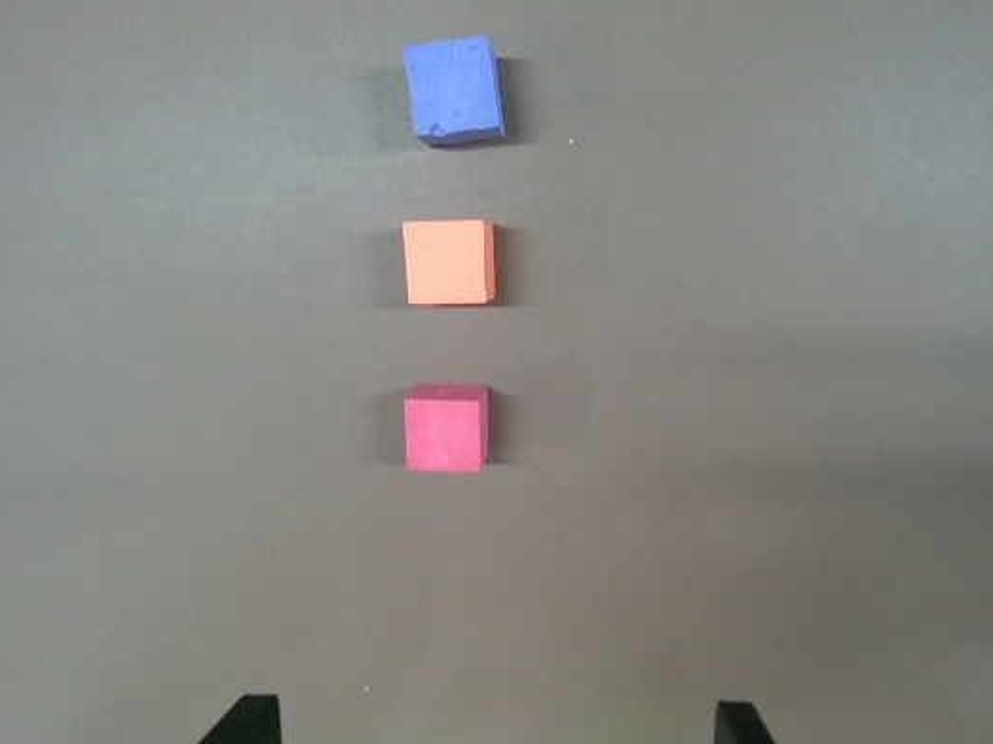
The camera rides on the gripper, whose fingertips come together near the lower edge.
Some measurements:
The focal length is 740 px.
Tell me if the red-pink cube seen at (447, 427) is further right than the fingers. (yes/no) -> No.
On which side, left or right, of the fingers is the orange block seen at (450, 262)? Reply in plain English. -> Horizontally, the orange block seen at (450, 262) is offset from the gripper to the left.
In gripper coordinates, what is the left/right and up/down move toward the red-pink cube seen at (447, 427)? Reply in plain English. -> In the gripper's own frame, pointing the fingers straight at the red-pink cube seen at (447, 427) calls for a shift of 6.8 centimeters left and 5.3 centimeters up.
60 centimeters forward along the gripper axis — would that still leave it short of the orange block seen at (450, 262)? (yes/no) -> No.
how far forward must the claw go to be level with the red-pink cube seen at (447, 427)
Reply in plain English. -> The approach depth from the fingertips to the red-pink cube seen at (447, 427) is about 42.7 centimeters.
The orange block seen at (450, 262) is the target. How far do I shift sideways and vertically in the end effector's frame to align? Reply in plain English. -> To center the orange block seen at (450, 262) on the tool axis, the gripper moves 6.0 centimeters left and 17.6 centimeters up.
